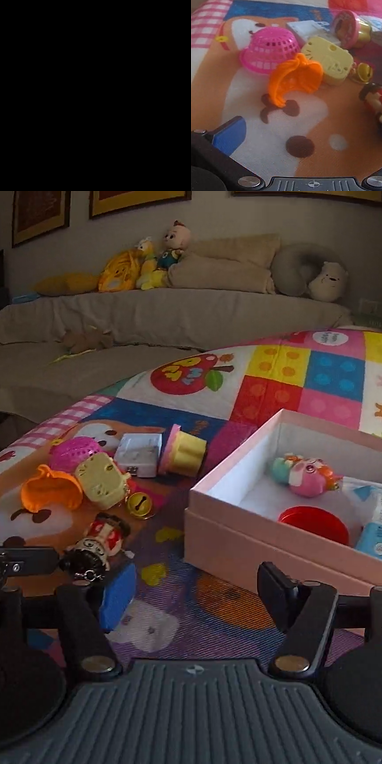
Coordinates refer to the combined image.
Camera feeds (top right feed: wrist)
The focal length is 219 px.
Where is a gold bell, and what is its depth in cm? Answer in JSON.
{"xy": [363, 73], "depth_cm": 24.0}
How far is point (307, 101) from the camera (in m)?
0.21
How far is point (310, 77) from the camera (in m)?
0.21
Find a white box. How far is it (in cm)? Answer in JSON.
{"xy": [309, 30], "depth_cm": 30.4}
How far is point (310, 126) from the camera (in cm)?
18.3
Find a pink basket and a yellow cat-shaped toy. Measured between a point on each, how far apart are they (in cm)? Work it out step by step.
Pink basket: at (269, 47), depth ~ 23.4 cm
Yellow cat-shaped toy: at (329, 56), depth ~ 23.2 cm
Gap across the image ~ 6.6 cm
Depth gap = 23.4 - 23.2 = 0.2 cm
Total distance = sqrt(gap across the image**2 + depth gap**2) = sqrt(6.6**2 + 0.2**2) = 6.6 cm
